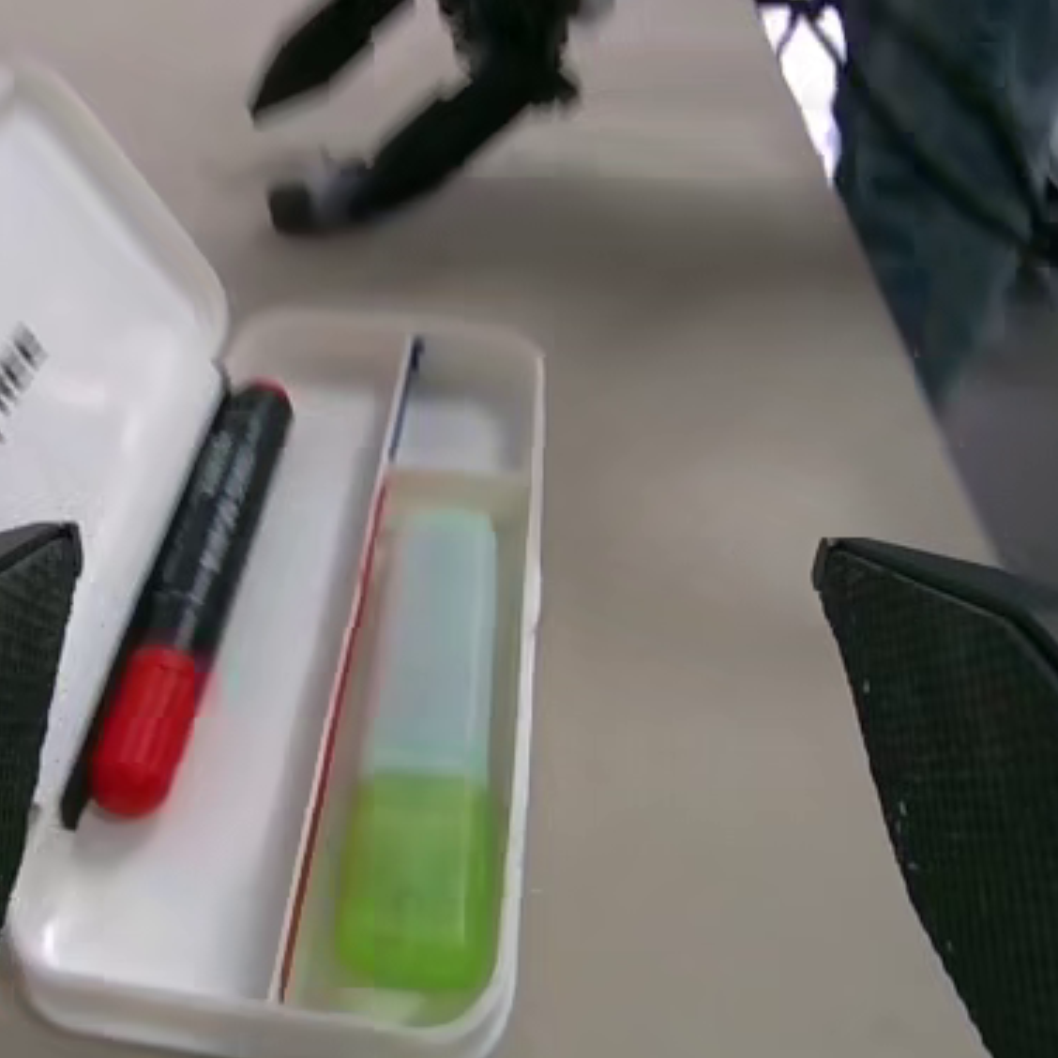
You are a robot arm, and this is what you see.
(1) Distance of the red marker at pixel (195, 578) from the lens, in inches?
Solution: 9.3 inches
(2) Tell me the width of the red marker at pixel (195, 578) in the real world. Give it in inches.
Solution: 0.7 inches
